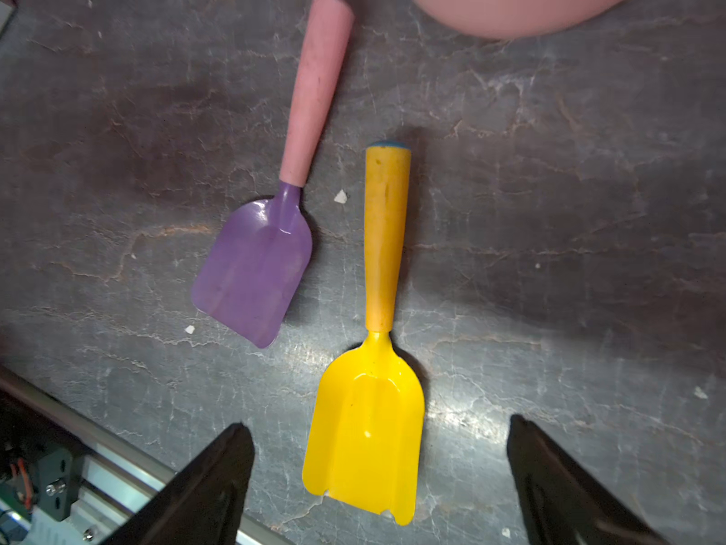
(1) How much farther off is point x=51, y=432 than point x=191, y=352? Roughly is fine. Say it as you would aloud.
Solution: Five centimetres
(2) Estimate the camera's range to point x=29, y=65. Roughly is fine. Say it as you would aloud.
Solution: Thirty centimetres
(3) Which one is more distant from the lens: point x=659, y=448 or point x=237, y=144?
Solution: Point x=237, y=144
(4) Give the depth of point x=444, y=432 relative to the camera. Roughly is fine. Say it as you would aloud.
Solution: Nineteen centimetres
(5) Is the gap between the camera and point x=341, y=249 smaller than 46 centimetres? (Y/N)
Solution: Y
